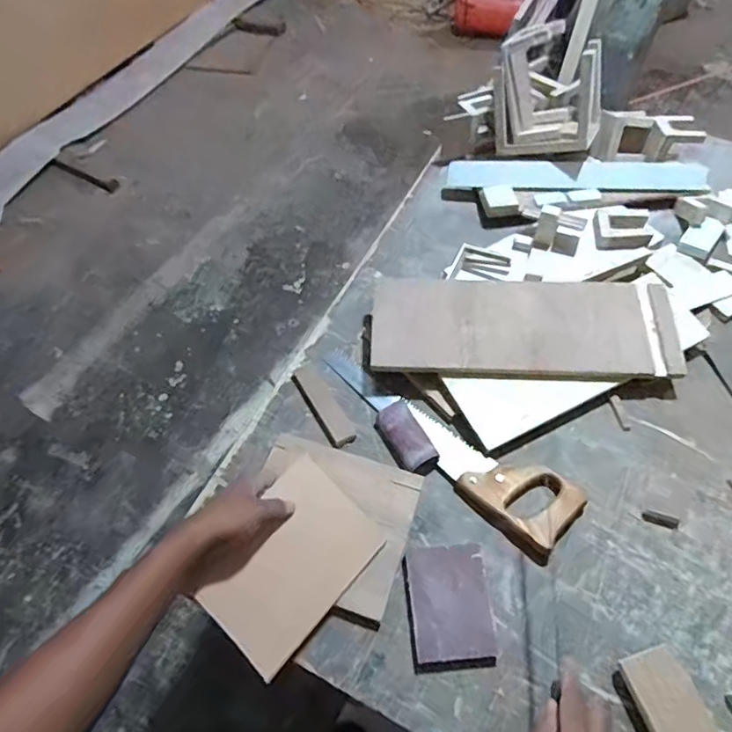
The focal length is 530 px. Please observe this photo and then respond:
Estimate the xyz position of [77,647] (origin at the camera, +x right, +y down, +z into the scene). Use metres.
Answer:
(-0.243, 0.237, 0.444)

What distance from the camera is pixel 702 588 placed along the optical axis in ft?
2.088

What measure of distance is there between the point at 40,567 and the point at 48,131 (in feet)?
6.289

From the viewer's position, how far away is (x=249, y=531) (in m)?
0.596

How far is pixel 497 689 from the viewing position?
587 millimetres

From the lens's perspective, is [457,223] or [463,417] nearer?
[463,417]

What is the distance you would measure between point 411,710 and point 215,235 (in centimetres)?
183.9

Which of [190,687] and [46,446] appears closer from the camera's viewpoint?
[190,687]

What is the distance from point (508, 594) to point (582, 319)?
0.414m

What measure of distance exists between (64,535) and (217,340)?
750mm

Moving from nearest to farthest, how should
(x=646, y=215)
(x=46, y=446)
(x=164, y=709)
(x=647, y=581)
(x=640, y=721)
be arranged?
(x=640, y=721) → (x=647, y=581) → (x=646, y=215) → (x=164, y=709) → (x=46, y=446)

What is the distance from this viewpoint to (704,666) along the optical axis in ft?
1.932

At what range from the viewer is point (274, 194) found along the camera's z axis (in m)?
2.188

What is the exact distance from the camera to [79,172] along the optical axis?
227.1cm

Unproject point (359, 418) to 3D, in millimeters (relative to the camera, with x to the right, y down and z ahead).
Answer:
(-10, 77, 776)

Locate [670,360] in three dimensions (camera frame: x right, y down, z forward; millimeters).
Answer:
(439, -8, 759)

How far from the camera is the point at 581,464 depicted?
0.723 m

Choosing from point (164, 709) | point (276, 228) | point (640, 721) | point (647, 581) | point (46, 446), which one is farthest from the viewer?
point (276, 228)

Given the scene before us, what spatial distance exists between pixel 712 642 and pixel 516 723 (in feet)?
0.810

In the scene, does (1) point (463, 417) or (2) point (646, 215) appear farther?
(2) point (646, 215)

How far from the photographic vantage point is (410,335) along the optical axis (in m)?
0.780

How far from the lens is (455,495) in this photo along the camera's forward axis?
707mm

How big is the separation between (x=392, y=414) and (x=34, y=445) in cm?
147.4
